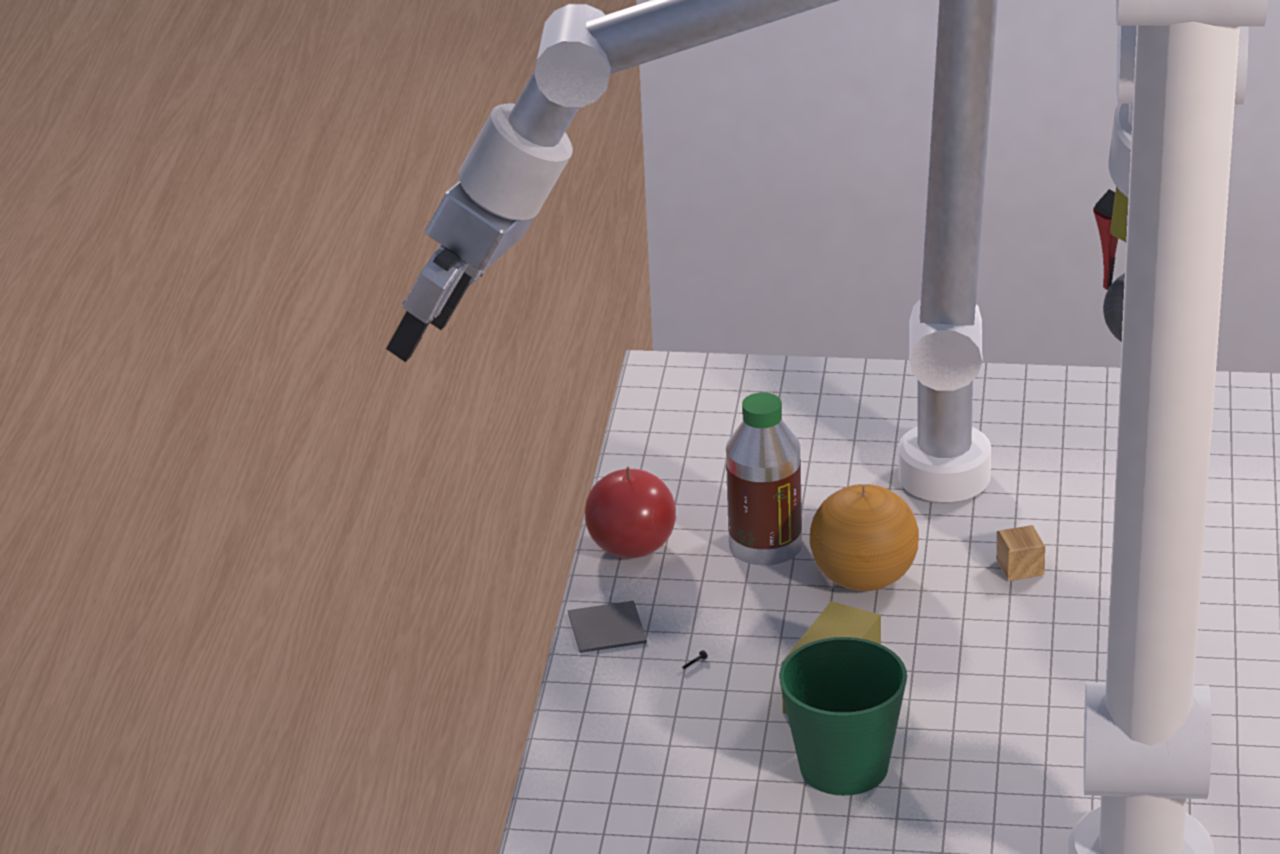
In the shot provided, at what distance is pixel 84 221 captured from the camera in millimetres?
4781

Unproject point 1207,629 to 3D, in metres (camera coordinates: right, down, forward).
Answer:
(0.419, 0.150, 2.513)

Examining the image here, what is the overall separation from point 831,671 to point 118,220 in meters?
2.578

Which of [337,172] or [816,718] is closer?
[816,718]

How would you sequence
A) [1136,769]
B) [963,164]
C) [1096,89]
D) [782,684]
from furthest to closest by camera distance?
1. [1096,89]
2. [963,164]
3. [782,684]
4. [1136,769]

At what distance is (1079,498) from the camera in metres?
2.660

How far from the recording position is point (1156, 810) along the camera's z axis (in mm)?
2214

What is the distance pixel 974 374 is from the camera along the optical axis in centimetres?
259.7

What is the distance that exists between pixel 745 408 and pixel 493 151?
0.269 metres

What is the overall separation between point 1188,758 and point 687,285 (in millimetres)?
1011

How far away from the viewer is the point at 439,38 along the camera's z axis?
5.208 metres

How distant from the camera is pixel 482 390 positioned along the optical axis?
4.371m

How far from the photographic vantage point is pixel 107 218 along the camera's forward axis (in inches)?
188.39

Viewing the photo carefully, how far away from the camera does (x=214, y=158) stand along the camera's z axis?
4919mm

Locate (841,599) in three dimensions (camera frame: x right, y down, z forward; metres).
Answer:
(0.152, 0.130, 2.563)

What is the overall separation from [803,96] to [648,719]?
2.371 feet

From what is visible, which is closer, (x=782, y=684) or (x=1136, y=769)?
(x=1136, y=769)
